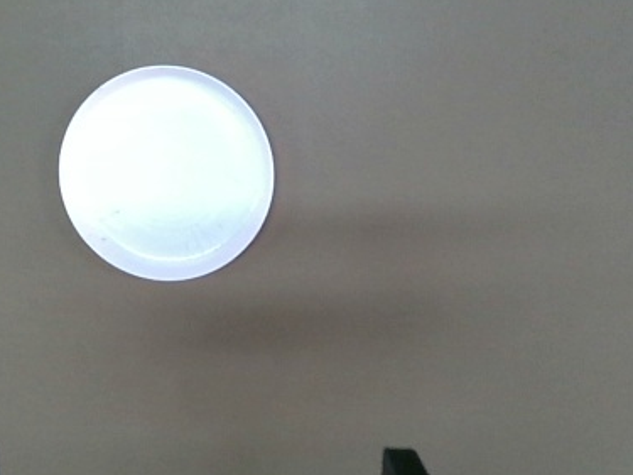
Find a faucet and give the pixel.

I can't see the faucet here.

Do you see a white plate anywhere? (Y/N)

Y

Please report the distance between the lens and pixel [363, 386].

611 mm

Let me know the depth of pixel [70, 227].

565 mm

